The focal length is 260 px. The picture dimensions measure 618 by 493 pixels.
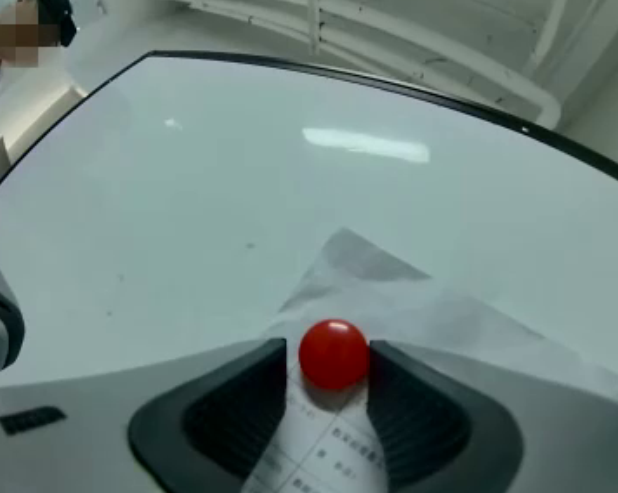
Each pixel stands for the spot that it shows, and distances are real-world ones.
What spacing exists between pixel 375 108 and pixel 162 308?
0.205 m

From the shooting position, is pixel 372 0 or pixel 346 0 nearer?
pixel 346 0

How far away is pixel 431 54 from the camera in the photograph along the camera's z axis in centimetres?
113.0

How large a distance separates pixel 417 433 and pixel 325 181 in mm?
135

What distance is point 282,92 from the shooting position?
0.221m

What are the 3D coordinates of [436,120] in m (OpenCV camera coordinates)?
(0.096, -0.093, 0.169)

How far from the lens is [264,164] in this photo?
0.177 metres

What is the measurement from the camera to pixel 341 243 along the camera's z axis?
13.6 centimetres

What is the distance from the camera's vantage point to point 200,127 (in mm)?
216

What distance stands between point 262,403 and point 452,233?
0.119m

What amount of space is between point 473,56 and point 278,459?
4.726ft

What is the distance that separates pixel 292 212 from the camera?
0.152 metres

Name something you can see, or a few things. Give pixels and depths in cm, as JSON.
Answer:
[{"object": "red round magnet", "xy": [332, 354], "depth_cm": 10.9}]

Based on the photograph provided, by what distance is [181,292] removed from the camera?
14.0cm

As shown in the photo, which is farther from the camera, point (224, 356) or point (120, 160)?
point (120, 160)

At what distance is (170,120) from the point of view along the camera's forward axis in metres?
0.234

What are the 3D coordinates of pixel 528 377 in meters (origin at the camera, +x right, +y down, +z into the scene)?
(0.104, 0.066, 0.097)

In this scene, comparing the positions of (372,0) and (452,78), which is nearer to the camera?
(452,78)
